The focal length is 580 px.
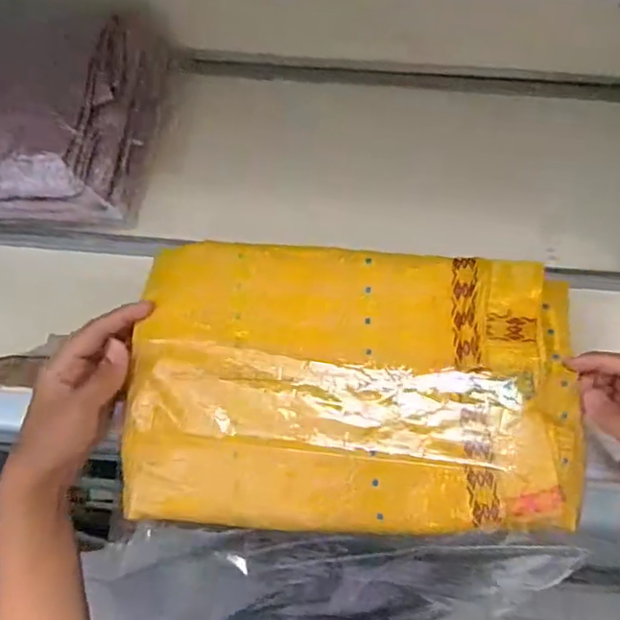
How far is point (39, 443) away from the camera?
0.385m

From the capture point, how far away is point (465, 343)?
38.5 centimetres

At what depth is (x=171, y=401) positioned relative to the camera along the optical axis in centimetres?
40.0

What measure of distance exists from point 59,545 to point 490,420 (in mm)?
300

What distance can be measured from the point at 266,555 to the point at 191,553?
6.0 cm

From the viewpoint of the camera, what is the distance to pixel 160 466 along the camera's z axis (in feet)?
1.254

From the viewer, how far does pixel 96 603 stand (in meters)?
0.408

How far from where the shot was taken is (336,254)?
428 mm

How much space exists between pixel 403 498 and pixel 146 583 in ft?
0.682

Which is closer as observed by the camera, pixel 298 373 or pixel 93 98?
pixel 298 373

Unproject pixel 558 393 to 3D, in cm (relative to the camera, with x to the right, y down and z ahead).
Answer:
(17.0, 5.9, 37.9)

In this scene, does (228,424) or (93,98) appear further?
(93,98)

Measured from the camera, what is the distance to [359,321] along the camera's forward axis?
1.336ft

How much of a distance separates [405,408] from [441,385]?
2.8cm

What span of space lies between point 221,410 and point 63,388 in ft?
0.336

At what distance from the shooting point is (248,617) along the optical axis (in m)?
0.456

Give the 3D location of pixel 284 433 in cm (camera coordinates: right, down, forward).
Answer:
(-1.6, 8.4, 37.7)

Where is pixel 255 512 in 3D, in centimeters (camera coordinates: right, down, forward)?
(-3.5, 13.8, 37.6)

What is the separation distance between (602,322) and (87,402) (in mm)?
407

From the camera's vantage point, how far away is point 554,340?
1.341 feet
